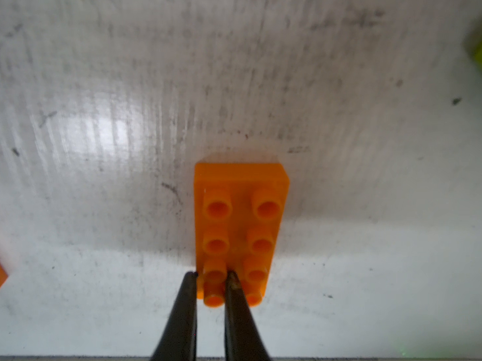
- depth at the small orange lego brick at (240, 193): 75 millimetres
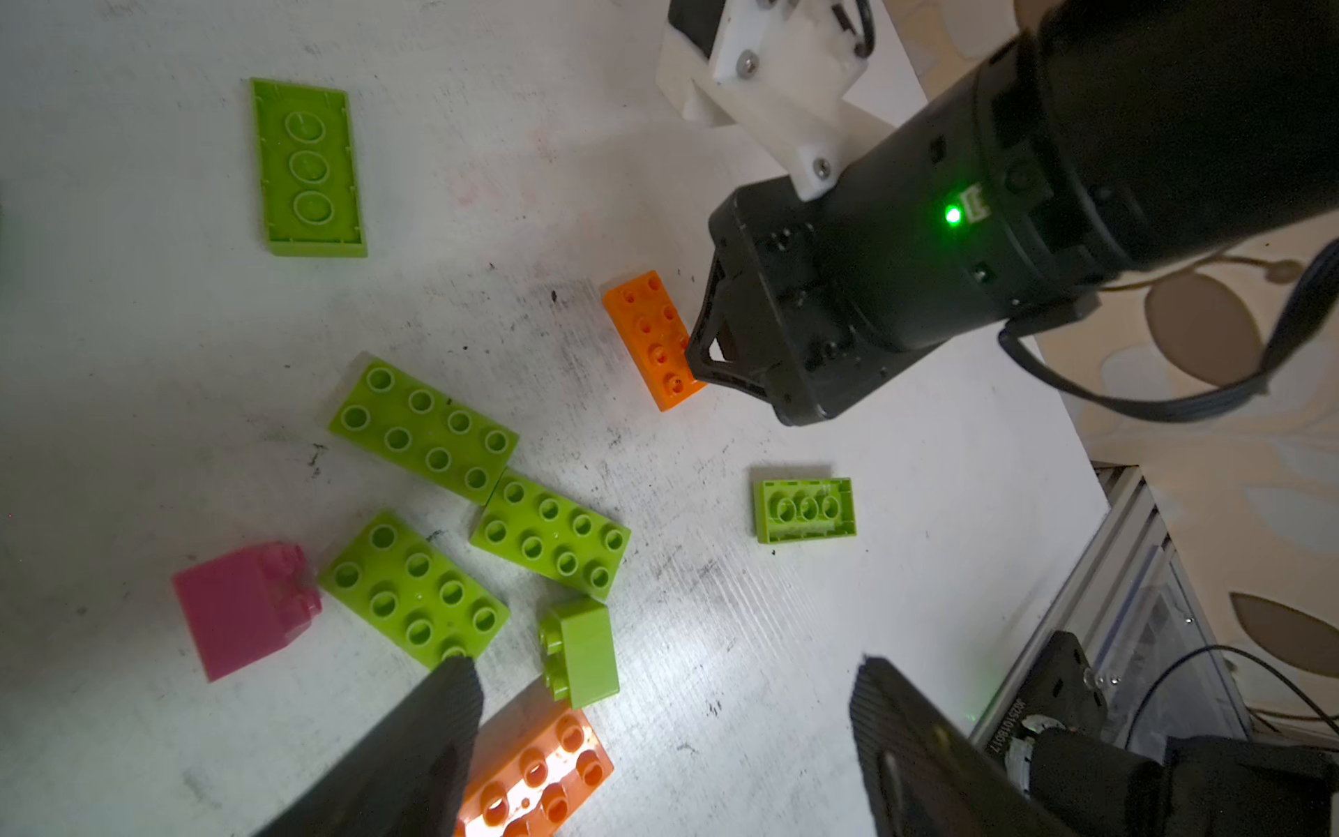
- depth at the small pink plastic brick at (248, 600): 139 millimetres
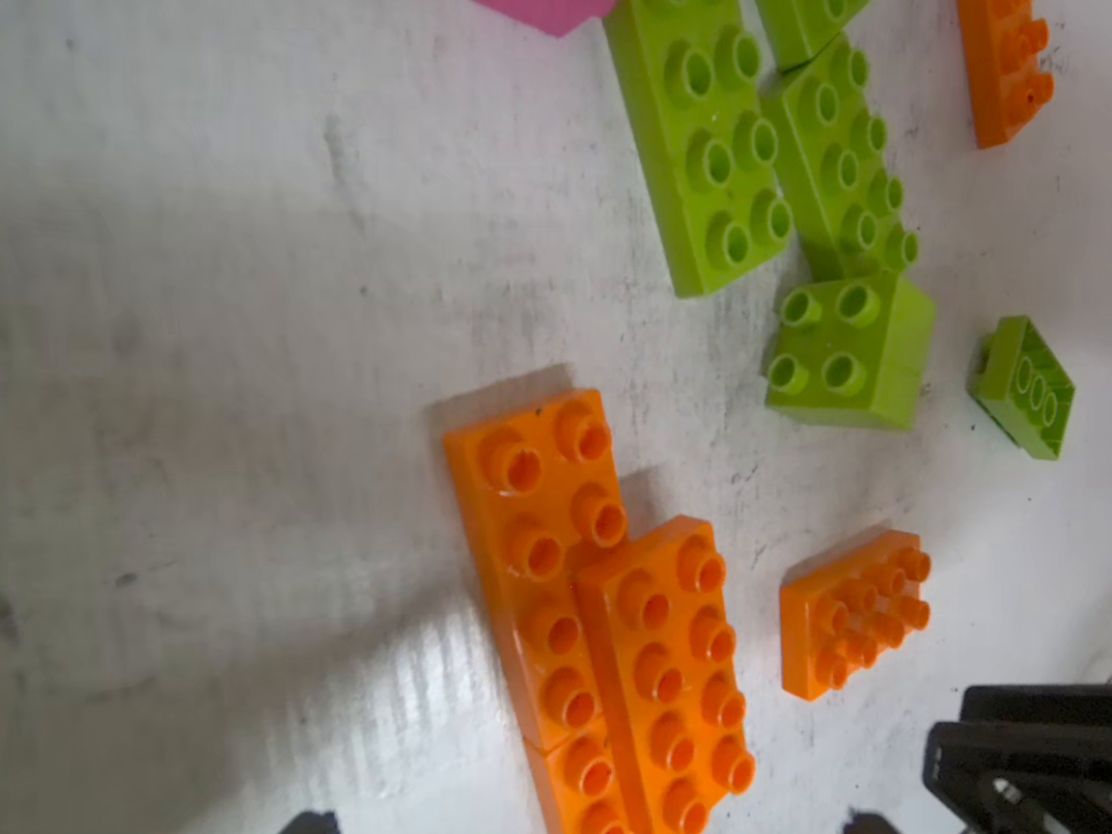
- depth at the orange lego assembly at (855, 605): 190 millimetres
